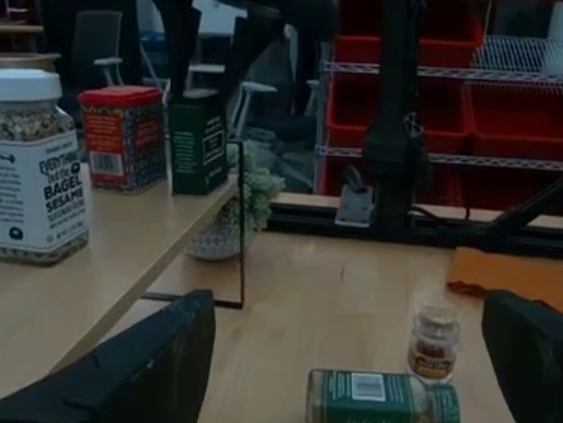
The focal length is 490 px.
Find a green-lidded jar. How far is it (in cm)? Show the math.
Position in the image: (379, 413)
Edges: (307, 409), (459, 417)
Span in pixels = √((459 - 307)² + (417 - 409)²) = 152 px
Physical span ≈ 10.5 cm
Depth = focal length × physical span / span in pixels = 490 × 10.5 / 152 = 33.8 cm
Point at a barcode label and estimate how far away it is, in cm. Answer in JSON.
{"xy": [366, 381], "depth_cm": 35.6}
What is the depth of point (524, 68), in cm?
210.1
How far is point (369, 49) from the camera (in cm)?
189.5
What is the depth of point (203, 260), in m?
0.62
